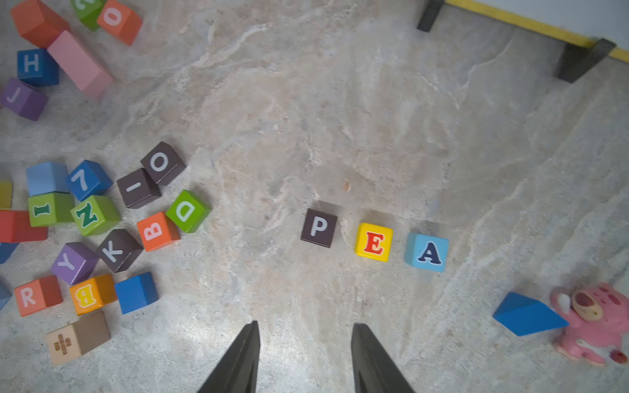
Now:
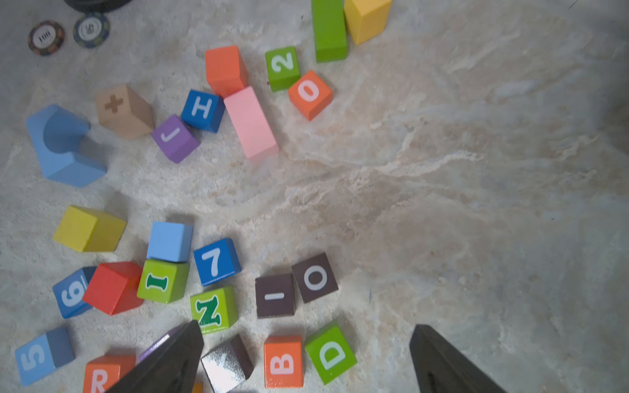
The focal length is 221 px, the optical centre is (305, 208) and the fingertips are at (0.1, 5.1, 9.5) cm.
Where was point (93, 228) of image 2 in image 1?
out of view
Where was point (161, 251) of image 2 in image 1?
[39, 188]
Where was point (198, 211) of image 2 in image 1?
[66, 152]
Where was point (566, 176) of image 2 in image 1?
[335, 16]
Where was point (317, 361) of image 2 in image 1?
[175, 218]
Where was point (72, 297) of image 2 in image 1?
out of view
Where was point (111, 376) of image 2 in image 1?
[34, 289]
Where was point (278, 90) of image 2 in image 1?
[97, 28]
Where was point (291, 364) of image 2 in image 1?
[159, 228]
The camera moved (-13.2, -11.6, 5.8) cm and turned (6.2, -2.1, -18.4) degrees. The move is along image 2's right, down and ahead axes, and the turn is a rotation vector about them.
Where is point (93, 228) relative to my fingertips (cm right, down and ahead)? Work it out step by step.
In image 1: out of view, so can't triangulate
Depth by eye ≈ 18.4 cm
Right of the camera ≈ -17.7 cm
Down from the camera ≈ 1.5 cm
From the fingertips = (right, down, depth) − fingertips = (-17.7, 1.5, 18.4) − (0.1, 5.1, 9.5) = (-17.8, -3.6, 8.9) cm
If I closed now, would that point be between the fingertips? no
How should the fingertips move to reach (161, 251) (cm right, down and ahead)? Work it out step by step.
In image 1: (39, 188)
Lens distortion: small
With the camera's turn undone = (39, 188) rotated by (-6.2, 2.1, 18.4) degrees = (78, 135)
Shift in y = 135 − 251 = -116 px
Pixels from centre = 135 − 208 = -73 px
Depth = (focal length × move down − pixels from centre × move ahead) ÷ shift = (221 × (-11.6) − (-73) × 5.8) ÷ (-116) = (-2563.6 − (-423.4)) ÷ (-116) = -2140.2 ÷ (-116) = 18.4 cm
Right of the camera ≈ -12.0 cm
Down from the camera ≈ 3.3 cm
From the fingertips = (right, down, depth) − fingertips = (-12.0, 3.3, 18.4) − (0.1, 5.1, 9.5) = (-12.1, -1.8, 8.9) cm
If I closed now, would that point be between the fingertips? no
